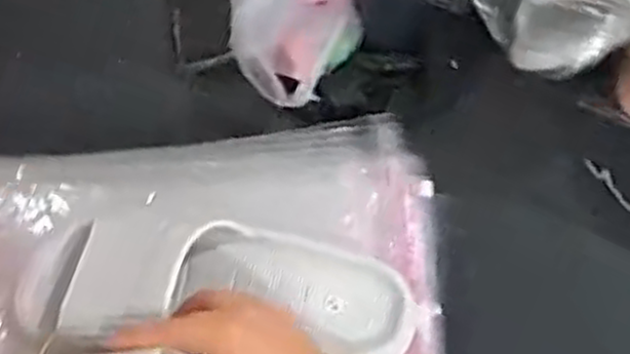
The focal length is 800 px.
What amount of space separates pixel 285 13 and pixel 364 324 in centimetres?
28.7

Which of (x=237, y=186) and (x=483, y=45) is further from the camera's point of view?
(x=483, y=45)

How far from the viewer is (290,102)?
2.095 ft

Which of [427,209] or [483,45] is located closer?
[427,209]

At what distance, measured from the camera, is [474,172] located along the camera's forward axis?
661mm

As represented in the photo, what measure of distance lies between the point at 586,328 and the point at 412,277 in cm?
13.3

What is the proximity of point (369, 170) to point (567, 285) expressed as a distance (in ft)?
0.566

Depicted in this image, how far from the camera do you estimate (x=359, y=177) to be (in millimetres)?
610

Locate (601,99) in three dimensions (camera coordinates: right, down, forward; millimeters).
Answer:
(231, -63, 653)

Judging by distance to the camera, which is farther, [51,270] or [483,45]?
[483,45]

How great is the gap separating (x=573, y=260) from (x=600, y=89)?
0.143m

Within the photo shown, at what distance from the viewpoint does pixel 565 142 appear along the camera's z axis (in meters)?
0.657

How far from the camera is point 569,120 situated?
0.659 m

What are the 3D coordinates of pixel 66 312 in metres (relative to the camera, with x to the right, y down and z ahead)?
(-0.171, 0.093, 0.548)

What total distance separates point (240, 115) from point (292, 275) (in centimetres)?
19.0

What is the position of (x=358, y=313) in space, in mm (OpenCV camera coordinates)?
(31, 96, 565)

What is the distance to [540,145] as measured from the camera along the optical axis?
2.171ft

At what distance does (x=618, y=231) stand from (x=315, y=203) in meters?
0.235

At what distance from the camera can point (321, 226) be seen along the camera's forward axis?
597 millimetres

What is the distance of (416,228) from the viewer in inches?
23.55

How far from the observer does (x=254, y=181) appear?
624mm
